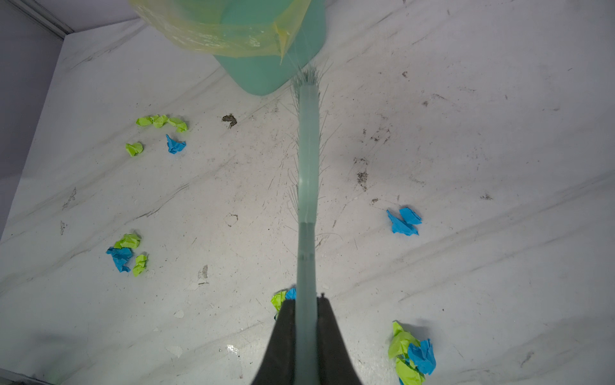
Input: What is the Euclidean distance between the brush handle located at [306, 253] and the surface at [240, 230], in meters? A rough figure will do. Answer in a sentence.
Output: Measured point to point, the brush handle located at [306, 253] and the surface at [240, 230] are 0.27 meters apart.
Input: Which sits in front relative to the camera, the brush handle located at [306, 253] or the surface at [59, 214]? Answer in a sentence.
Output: In the depth comparison of the brush handle located at [306, 253] and the surface at [59, 214], the closer one is the brush handle located at [306, 253].
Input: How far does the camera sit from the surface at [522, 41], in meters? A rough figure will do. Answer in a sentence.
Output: In camera coordinates, the surface at [522, 41] has a depth of 0.31 meters.
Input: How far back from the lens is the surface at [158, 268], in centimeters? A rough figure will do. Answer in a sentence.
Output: The depth of the surface at [158, 268] is 36 centimeters.
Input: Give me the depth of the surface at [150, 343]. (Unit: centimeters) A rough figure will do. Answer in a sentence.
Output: From where the picture was taken, the surface at [150, 343] is about 34 centimeters away.
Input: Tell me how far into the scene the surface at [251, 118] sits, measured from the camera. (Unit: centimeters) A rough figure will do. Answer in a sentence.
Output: The distance from the camera to the surface at [251, 118] is 38 centimeters.
